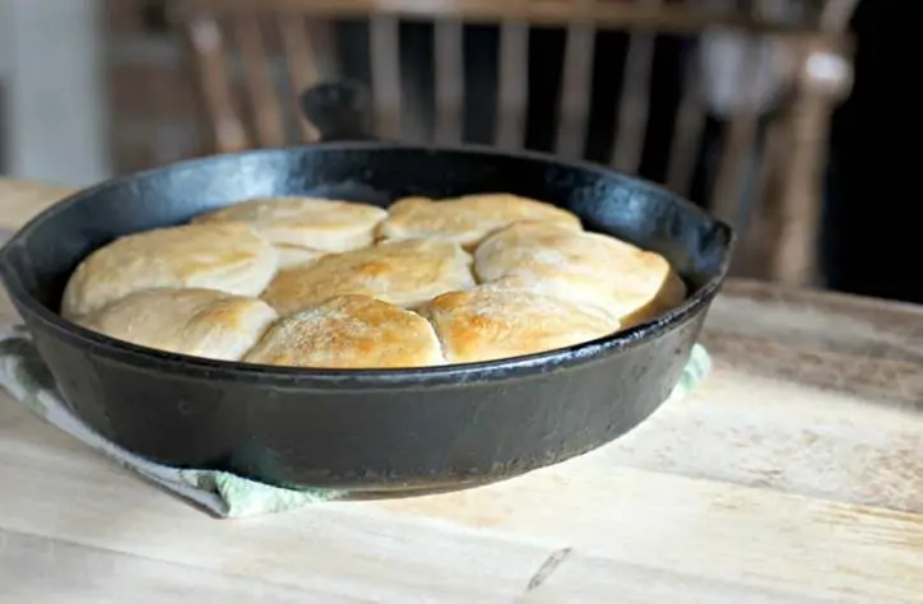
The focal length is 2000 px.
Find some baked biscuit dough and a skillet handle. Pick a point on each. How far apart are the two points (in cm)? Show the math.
Baked biscuit dough: pixel (171, 264), depth ≈ 73.4 cm
Skillet handle: pixel (339, 111), depth ≈ 85.8 cm
Difference in the image plane ≈ 8.7 cm
Depth difference = 85.8 − 73.4 = 12.4 cm
Total distance = √(difference in the image plane² + depth difference²) = √(8.7² + 12.4²) = 15.1 cm
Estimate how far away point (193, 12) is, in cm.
117.3
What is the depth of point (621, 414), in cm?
68.3
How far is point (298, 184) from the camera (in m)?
0.84
